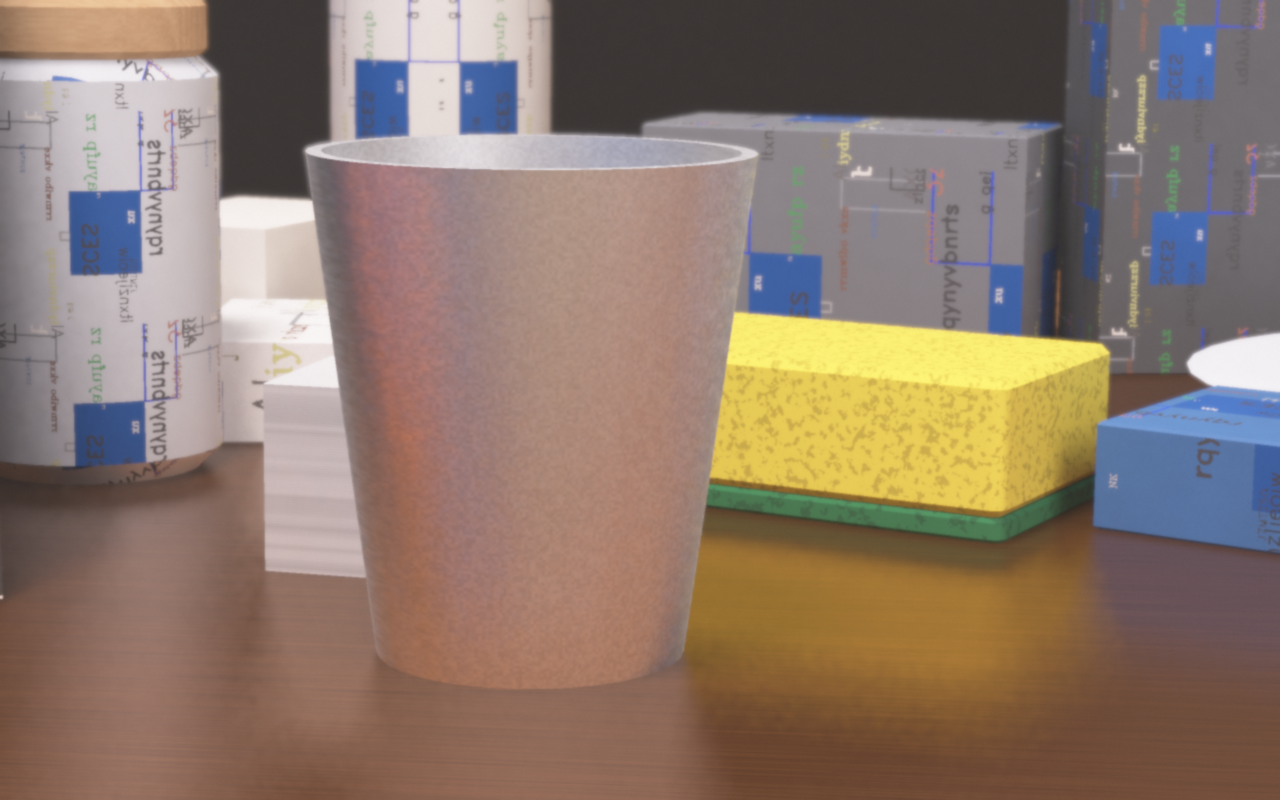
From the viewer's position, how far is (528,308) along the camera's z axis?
49.0cm

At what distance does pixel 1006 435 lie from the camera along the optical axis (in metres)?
0.635

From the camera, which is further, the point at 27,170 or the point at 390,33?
the point at 390,33

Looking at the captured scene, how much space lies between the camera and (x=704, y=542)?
637 mm

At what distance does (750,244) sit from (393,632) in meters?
0.402

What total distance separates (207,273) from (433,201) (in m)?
0.230

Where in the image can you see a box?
(897,219)

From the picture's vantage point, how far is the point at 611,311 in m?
0.493

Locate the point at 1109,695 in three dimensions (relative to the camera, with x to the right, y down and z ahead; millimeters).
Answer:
(88, 55, 512)

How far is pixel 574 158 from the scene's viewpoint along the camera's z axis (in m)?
0.565

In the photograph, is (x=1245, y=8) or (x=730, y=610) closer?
(x=730, y=610)

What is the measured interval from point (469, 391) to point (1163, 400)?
1.297ft

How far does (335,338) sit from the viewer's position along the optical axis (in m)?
0.519

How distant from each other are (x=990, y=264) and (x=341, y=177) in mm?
414

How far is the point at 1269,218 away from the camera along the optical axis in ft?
2.901

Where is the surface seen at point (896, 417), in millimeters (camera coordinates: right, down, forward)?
(61, 4, 646)

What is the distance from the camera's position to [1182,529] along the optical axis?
2.108 ft

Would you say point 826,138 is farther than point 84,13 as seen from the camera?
Yes
